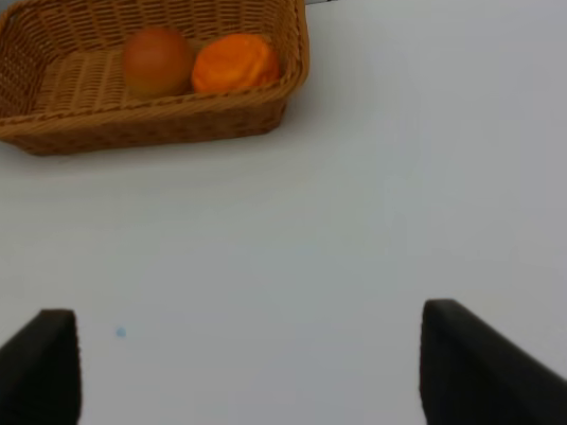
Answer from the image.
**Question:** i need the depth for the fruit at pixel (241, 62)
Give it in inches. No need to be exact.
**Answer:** The camera is 20in from the fruit at pixel (241, 62).

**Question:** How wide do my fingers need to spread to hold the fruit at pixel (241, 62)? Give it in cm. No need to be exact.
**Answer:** Roughly 7cm.

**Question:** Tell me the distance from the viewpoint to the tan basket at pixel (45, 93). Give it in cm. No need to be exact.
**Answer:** 62cm.

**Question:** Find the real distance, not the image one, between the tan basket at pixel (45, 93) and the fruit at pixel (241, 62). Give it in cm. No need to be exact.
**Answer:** About 22cm.

